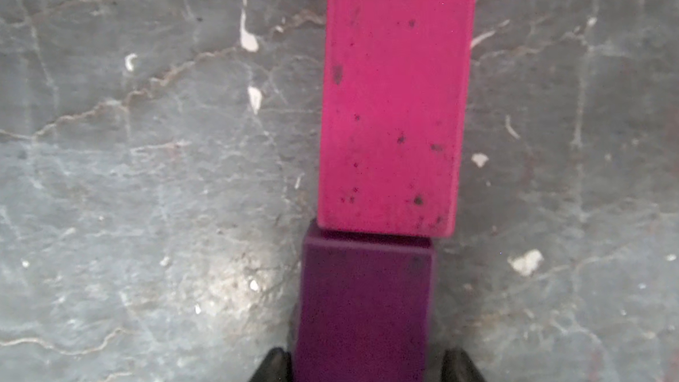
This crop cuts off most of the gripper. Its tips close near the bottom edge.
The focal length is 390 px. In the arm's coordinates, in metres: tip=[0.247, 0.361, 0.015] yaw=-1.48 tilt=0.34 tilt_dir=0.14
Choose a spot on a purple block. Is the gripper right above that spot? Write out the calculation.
Purple block: at (362, 295)
Going straight down, the gripper lands at: (374, 365)
Gap right in the picture ≈ -0.002 m
Gap up in the picture ≈ 0.023 m
Picture right, in the arm's axes = (cos(yaw), sin(yaw)) = (cos(-1.48), sin(-1.48)) = (0.091, -0.996)
Picture up, in the arm's axes = (-sin(yaw), cos(yaw)) = (0.996, 0.091)
Move = gap right × picture right + gap up × picture up = -0.002 × (0.091, -0.996) + 0.023 × (0.996, 0.091) = (0.023, 0.004) m
Target = tip + move = (0.247, 0.361) + (0.023, 0.004) = (0.270, 0.365) m
Length of the move = √(0.023² + 0.004²) = 0.023 m
Lined up (within 0.02 m)? 0.023 ≥ 0.02, so no
